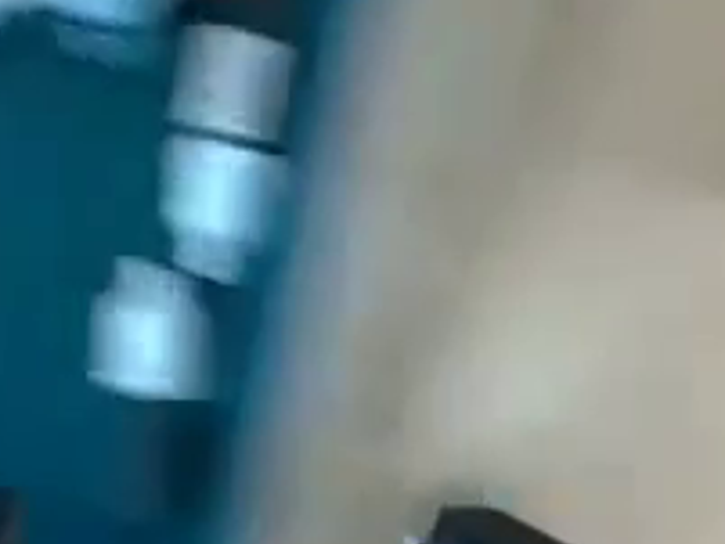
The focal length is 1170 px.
The photo places point (449, 394) at a depth of 25.8 centimetres.
Point (669, 452) has a depth from the camera of 26.0 centimetres.
Point (679, 149) and point (261, 318) sit about 9.8 centimetres from each other.
Relative to the camera, point (679, 149) sits at a depth of 27.2 centimetres.
From the lens, point (485, 124) is about 26.9 centimetres away.
